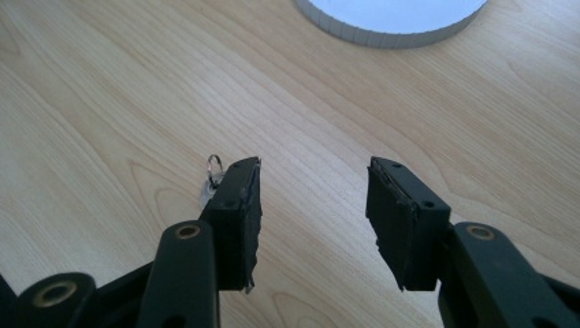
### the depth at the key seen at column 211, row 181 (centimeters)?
19.3 cm

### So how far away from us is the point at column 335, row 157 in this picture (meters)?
0.198 m

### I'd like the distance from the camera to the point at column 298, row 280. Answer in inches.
6.9 in

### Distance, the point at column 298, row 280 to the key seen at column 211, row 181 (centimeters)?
8.3 cm

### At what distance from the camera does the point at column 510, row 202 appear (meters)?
0.185 m

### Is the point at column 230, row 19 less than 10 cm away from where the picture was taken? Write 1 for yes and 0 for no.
0

